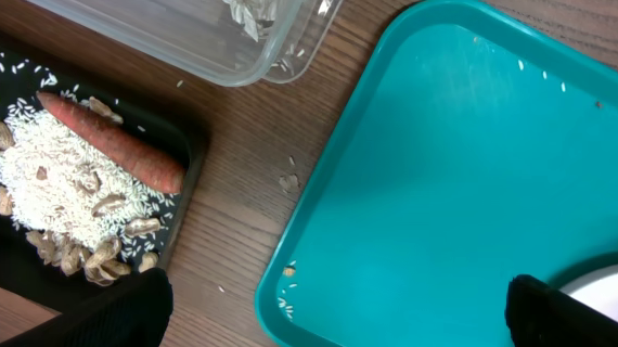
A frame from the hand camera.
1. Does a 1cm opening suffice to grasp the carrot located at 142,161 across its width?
Nope.
